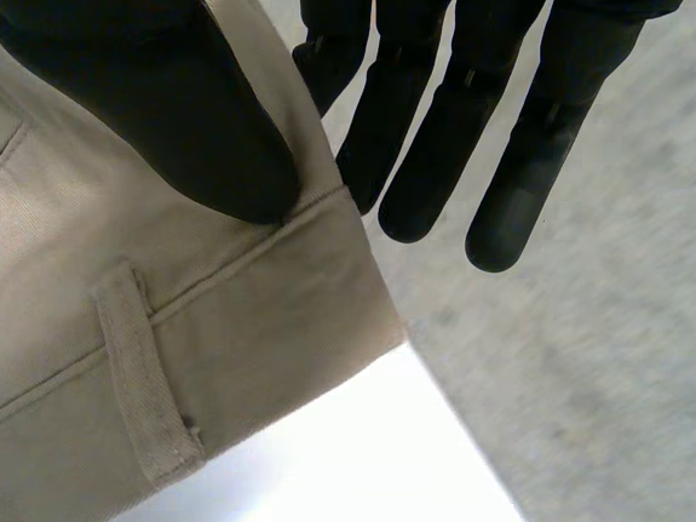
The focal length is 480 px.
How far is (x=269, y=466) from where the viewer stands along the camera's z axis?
39.3cm

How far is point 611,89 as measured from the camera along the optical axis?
55.3 centimetres

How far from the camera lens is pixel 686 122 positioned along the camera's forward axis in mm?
518

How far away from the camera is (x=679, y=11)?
51.6cm

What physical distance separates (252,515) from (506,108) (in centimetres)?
54.6

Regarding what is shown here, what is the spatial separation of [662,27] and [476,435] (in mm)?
546

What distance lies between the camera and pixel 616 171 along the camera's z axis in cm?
55.5

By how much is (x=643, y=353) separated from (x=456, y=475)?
26.2 centimetres

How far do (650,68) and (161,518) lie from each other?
25.34 inches

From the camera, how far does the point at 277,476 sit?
1.288 feet

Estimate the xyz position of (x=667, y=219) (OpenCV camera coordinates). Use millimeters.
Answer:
(359, -46, 532)

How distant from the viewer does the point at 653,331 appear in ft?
1.786

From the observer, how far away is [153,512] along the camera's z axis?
313 mm

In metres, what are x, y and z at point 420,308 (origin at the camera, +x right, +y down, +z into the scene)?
(0.105, 0.068, 0.694)

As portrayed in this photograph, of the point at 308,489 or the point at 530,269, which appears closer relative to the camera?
the point at 308,489

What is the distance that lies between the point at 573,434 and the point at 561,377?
7.1 centimetres

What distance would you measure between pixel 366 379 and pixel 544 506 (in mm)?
296

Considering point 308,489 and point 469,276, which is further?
point 469,276

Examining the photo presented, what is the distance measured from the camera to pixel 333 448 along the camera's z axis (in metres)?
0.458

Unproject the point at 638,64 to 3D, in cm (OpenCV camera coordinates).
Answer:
(33.2, -22.4, 53.8)
